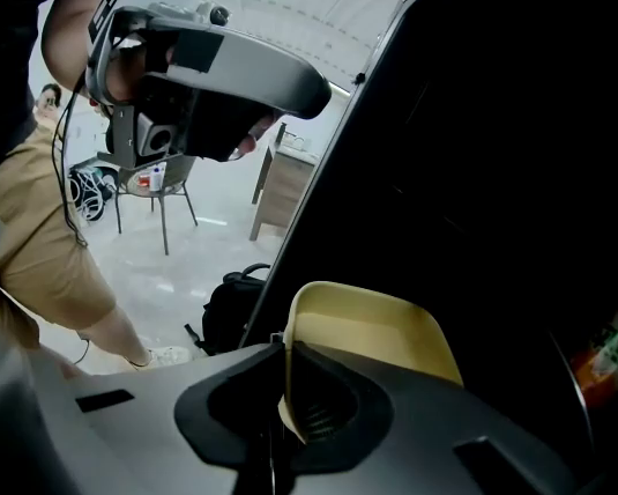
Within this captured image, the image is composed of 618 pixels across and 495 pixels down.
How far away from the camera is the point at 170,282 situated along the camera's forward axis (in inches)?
35.01

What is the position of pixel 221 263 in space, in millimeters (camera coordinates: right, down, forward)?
(-646, 115, 1184)

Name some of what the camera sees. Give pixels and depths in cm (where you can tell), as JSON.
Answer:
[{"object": "pale floor", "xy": [147, 271], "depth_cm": 86.2}, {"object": "black backpack", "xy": [233, 305]}, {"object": "orange drink can", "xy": [609, 353]}]

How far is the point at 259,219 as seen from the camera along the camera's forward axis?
1.45 meters

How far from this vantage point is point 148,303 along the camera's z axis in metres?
0.72

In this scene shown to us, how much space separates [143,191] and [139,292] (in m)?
0.67

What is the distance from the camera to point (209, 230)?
4.552 ft

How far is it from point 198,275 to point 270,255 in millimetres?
604

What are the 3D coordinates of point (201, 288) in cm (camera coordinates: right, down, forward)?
(-67.5, 26.1, 96.1)

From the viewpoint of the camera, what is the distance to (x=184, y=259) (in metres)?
1.06

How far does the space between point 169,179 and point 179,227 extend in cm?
51.4

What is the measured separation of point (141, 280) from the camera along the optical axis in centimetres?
79.7

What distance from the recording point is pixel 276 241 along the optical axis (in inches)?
62.71

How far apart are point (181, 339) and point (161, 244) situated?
2.638 feet

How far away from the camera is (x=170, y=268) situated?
96.0 centimetres
